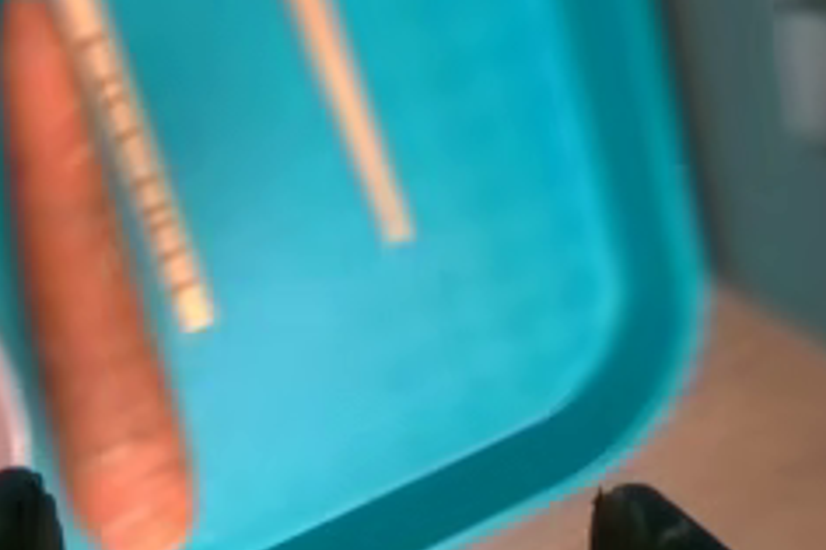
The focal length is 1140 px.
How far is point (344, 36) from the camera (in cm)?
25.3
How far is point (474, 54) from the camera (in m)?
0.264
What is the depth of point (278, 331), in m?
0.270
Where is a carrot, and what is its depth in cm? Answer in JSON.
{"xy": [120, 439], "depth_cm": 23.9}
